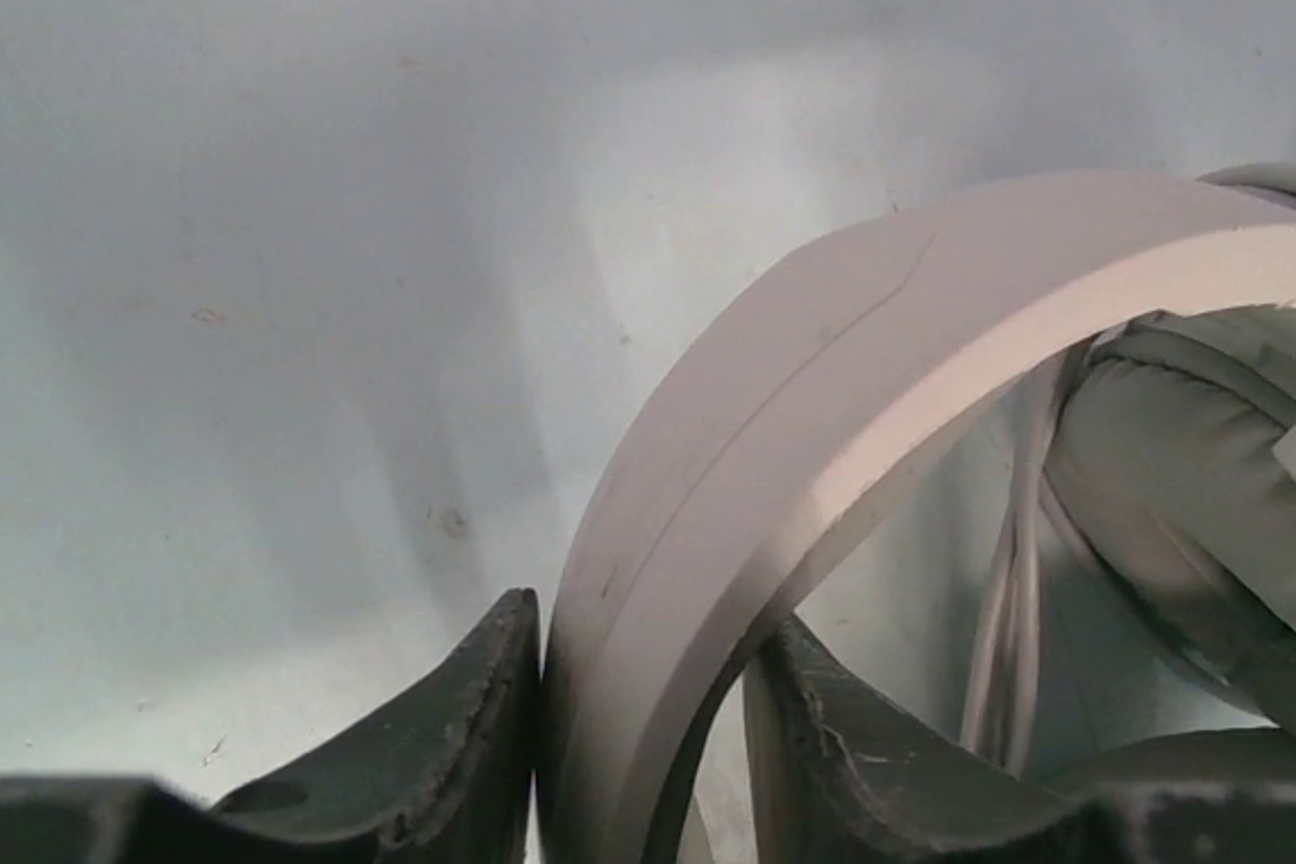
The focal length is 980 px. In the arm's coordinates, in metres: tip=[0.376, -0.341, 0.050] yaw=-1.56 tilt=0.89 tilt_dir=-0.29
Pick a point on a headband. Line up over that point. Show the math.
Headband: at (874, 334)
Where the gripper would land: (582, 581)
Offset right in the picture ≈ 0.008 m
Offset up in the picture ≈ 0.037 m
Picture right, in the arm's axes = (cos(yaw), sin(yaw)) = (cos(-1.56), sin(-1.56)) = (0.011, -1.000)
Picture up, in the arm's axes = (-sin(yaw), cos(yaw)) = (1.000, 0.011)
Move = offset right × picture right + offset up × picture up = 0.008 × (0.011, -1.000) + 0.037 × (1.000, 0.011) = (0.037, -0.008) m
New position = tip + move = (0.376, -0.341) + (0.037, -0.008) = (0.413, -0.349) m
Length of the move = √(0.037² + (-0.008)²) = 0.038 m
Lined up before moving (within 0.02 m)? 0.038 ≥ 0.02, so no
